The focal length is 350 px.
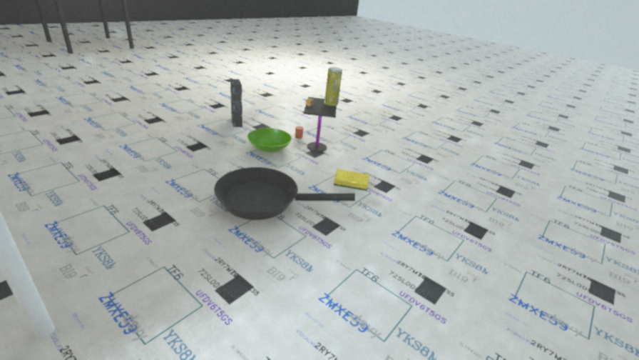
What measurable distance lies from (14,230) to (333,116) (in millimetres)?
932

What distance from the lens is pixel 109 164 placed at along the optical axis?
3.661ft

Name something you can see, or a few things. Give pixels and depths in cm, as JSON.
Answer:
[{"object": "sponge", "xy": [351, 179], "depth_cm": 113.9}, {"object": "pan", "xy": [263, 193], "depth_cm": 105.7}, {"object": "box", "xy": [236, 103], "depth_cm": 141.2}, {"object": "can", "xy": [333, 86], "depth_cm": 124.3}]

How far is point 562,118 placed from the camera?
6.670 ft

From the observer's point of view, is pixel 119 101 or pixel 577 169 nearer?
pixel 577 169

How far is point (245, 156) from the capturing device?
4.123 ft

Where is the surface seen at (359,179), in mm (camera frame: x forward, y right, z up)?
(1144, 133, 1)

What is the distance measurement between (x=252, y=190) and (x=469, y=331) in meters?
0.684

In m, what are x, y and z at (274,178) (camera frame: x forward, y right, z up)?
(1.101, -0.142, 0.003)

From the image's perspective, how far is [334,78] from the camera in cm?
122.9

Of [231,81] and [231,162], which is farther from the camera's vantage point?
[231,81]

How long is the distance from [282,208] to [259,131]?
51.3 centimetres

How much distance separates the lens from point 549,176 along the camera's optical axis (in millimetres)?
1360

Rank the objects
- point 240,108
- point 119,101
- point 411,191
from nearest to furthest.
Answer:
point 411,191 < point 240,108 < point 119,101

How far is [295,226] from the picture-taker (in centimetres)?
94.5

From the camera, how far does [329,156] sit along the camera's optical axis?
1.324 metres

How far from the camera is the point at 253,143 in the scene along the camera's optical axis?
4.118 ft

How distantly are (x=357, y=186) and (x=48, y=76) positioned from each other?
174.3cm
